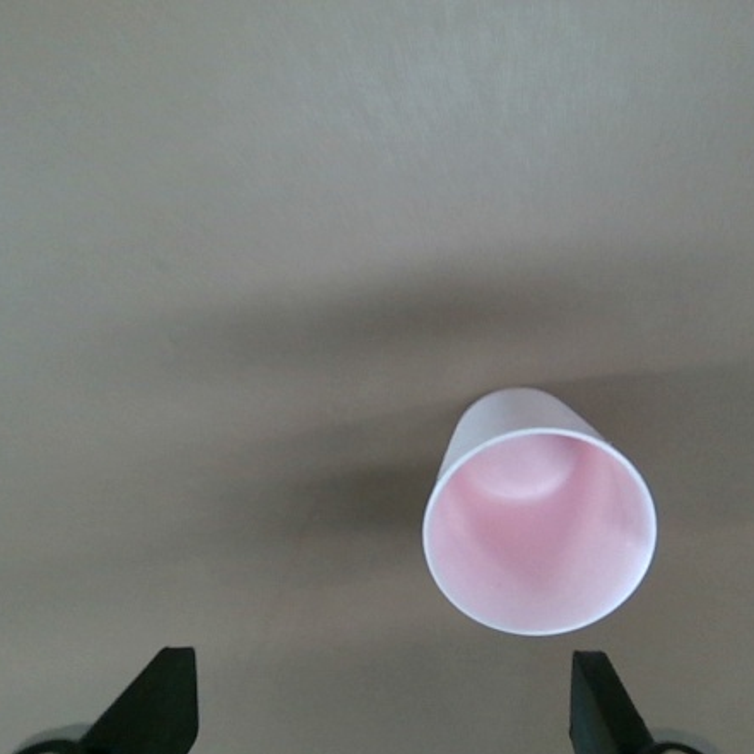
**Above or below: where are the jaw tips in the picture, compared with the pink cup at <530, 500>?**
Below.

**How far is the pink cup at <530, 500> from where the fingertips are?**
0.144 m.

